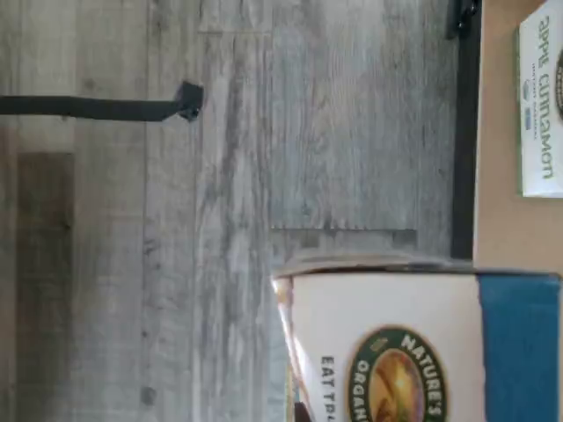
Camera distance of pixel x=453, y=191? I need it in mm.
Answer: 469
Is the separation between pixel x=477, y=243 and the camera under 200 millimetres? Write 1 for yes and 0 for no.
Answer: 0
does the camera sit more than 250 millimetres from pixel x=317, y=169
Write 1 for yes and 0 for no.
Answer: 1
How far into the scene is pixel x=195, y=139, counting from the camera? I need it in mm.
Answer: 487
How far back from the lens is pixel x=122, y=142? I need it in mm.
Answer: 492
distance camera pixel x=165, y=324
I need it in mm.
Answer: 486
